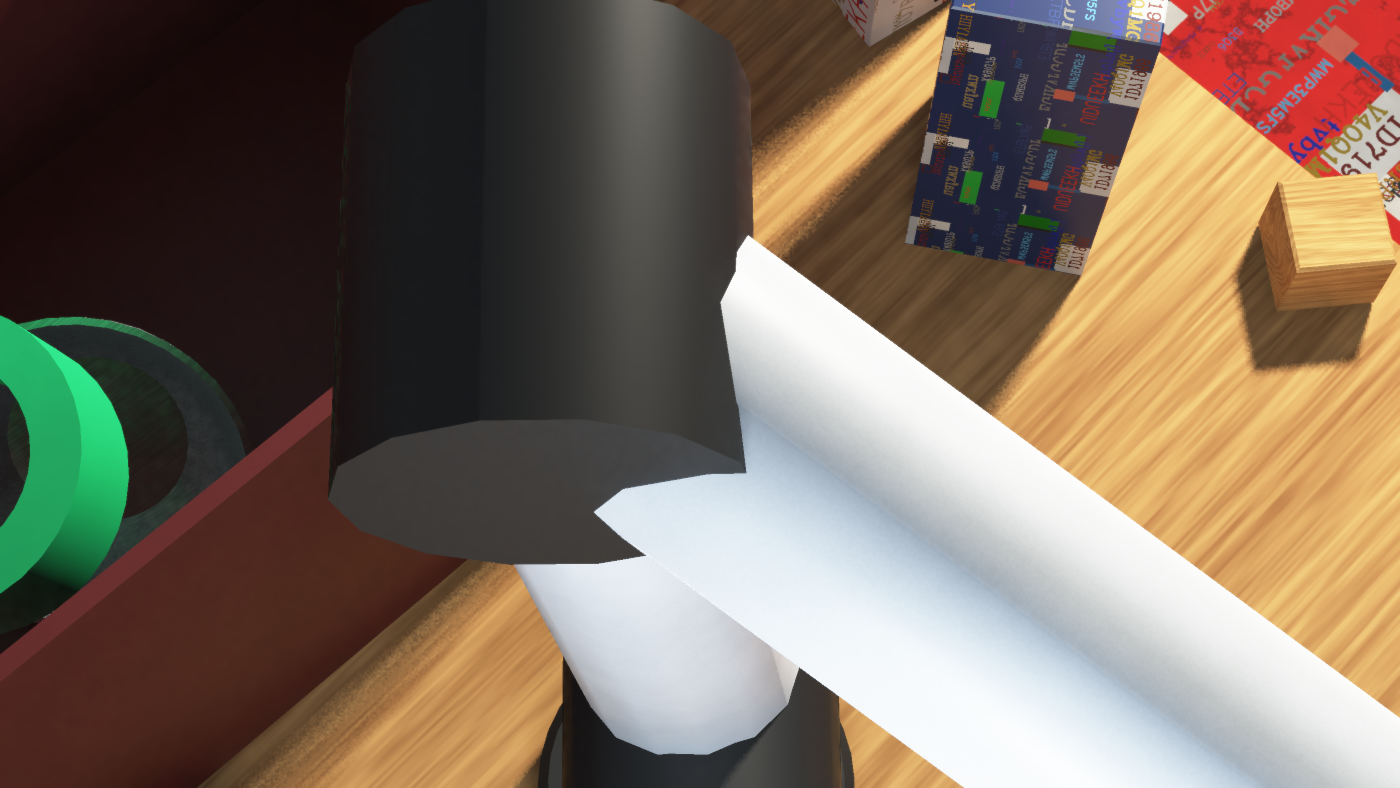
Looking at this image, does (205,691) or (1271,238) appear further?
(1271,238)

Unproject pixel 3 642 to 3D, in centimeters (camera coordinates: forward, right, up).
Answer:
(104.0, -27.4, -9.8)

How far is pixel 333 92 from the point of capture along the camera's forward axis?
3.720ft

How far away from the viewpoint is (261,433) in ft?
3.525

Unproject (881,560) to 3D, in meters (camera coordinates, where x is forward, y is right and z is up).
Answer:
(0.548, 0.038, -0.034)

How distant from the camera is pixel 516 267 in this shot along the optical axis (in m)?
0.529

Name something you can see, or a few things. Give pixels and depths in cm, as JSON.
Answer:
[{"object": "cube", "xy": [1327, 242], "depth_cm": 107.0}]

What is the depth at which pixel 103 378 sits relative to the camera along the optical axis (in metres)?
1.033

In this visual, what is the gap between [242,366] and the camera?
42.74 inches

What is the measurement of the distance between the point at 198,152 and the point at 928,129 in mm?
318

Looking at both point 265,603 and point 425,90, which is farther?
point 265,603

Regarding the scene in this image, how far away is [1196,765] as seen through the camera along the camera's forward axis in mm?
552

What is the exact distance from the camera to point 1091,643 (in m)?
0.551

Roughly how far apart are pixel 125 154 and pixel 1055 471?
0.645 m

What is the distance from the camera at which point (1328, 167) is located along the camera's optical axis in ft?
6.330

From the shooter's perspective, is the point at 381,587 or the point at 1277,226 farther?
the point at 1277,226

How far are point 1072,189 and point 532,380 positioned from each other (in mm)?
555

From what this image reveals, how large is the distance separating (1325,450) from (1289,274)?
0.241ft
